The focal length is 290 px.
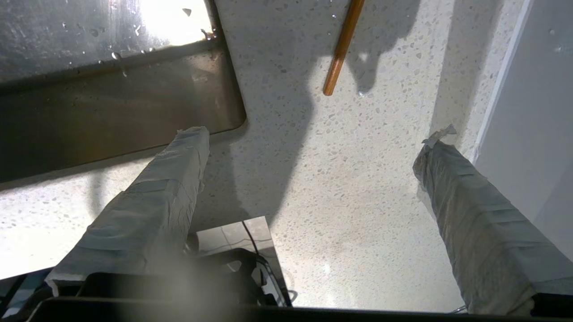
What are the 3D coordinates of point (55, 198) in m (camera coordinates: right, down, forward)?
(-0.191, 0.030, 0.236)

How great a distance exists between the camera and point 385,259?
0.393 meters

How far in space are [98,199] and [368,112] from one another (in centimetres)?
23.8

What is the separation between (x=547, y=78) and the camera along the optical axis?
162 millimetres

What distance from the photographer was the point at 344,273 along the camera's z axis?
1.303ft

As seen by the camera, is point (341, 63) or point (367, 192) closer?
point (341, 63)

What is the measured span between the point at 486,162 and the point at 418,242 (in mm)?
193

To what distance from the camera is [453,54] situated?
0.209 meters

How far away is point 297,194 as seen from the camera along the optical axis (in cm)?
28.3

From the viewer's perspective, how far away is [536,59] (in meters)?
0.164

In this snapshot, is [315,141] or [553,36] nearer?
[553,36]

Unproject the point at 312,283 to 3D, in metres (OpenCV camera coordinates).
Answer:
(0.034, 0.167, 0.397)

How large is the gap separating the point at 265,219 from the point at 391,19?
209 mm

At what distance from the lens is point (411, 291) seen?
474 mm

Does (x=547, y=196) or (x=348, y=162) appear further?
(x=348, y=162)

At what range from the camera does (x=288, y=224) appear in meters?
0.310

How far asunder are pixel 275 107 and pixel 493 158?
0.551 feet

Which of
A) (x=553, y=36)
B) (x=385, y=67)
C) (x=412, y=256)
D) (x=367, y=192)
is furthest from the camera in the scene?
(x=412, y=256)

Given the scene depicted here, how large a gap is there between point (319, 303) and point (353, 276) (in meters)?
0.074

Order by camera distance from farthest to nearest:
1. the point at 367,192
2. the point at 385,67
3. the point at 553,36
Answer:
1. the point at 367,192
2. the point at 385,67
3. the point at 553,36

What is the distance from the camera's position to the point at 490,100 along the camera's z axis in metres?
0.199

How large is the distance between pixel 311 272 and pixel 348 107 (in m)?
0.239

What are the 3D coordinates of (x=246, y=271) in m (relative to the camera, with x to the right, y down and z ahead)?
(-0.046, 0.123, 0.324)
